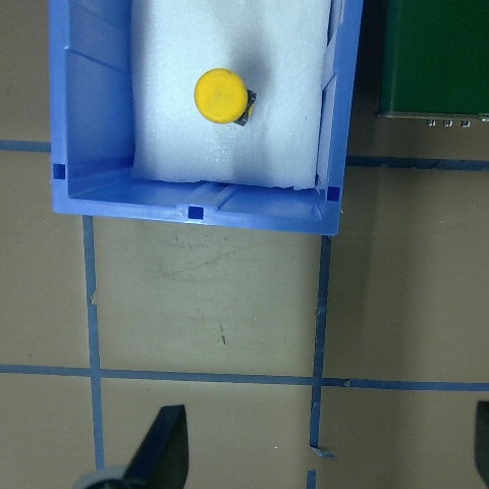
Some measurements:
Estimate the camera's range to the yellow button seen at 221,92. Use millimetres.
338
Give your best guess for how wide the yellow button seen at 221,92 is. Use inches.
1.5
